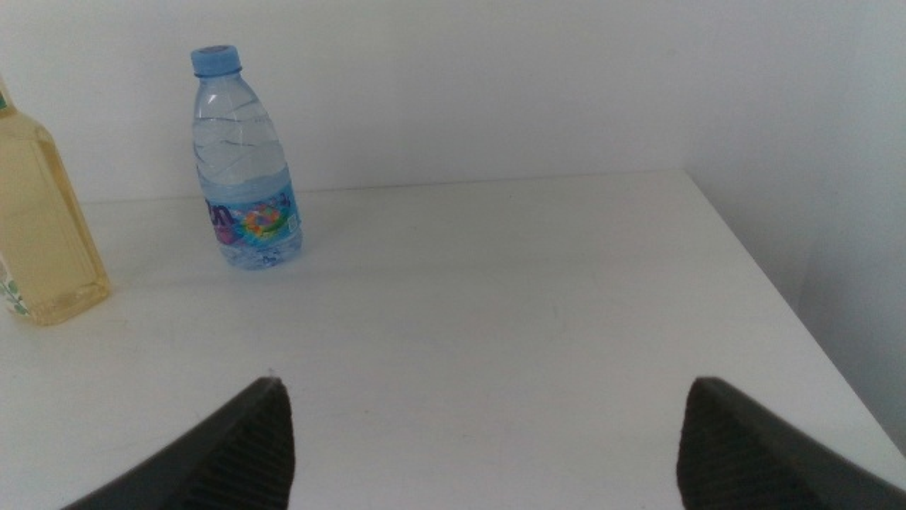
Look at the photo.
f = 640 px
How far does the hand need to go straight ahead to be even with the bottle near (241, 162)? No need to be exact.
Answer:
About 37 centimetres.
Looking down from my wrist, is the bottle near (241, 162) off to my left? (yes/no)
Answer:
Yes.
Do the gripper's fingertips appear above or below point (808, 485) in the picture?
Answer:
Above.
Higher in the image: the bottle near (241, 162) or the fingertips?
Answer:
The bottle near (241, 162).
